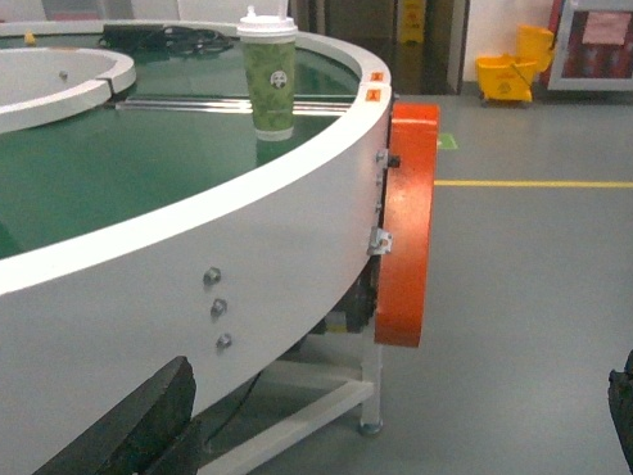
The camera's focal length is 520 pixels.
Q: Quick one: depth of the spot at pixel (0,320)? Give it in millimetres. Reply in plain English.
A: From the lens, the spot at pixel (0,320) is about 431 millimetres away.
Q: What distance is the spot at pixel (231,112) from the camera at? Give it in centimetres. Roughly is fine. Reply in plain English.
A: Seen from the camera, the spot at pixel (231,112) lies at a depth of 100 centimetres.
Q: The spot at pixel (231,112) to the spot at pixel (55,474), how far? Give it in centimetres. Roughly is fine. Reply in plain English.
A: The distance from the spot at pixel (231,112) to the spot at pixel (55,474) is 97 centimetres.
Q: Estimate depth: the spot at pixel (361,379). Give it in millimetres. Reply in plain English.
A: The distance from the camera to the spot at pixel (361,379) is 1242 millimetres.
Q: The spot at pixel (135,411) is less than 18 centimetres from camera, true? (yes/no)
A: Yes.
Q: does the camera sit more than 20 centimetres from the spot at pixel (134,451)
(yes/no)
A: No.
